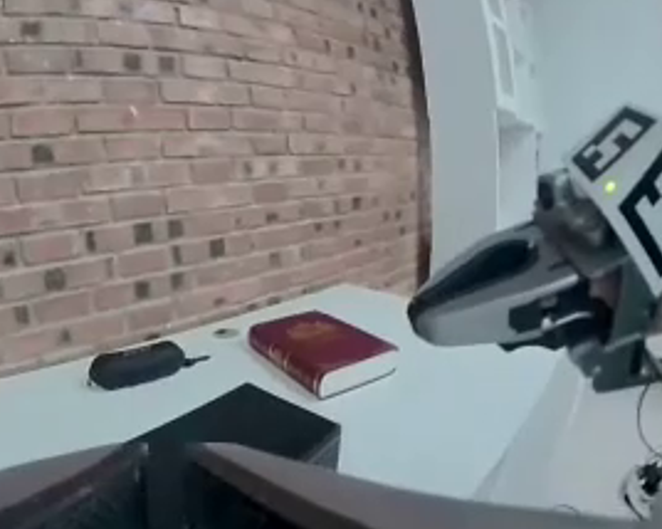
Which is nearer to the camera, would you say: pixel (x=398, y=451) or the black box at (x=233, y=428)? the black box at (x=233, y=428)
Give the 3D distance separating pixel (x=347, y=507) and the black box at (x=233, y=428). approximately 275 mm
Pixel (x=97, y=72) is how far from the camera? approximately 547 mm
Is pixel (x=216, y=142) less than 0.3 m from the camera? nope
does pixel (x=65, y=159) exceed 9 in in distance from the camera yep
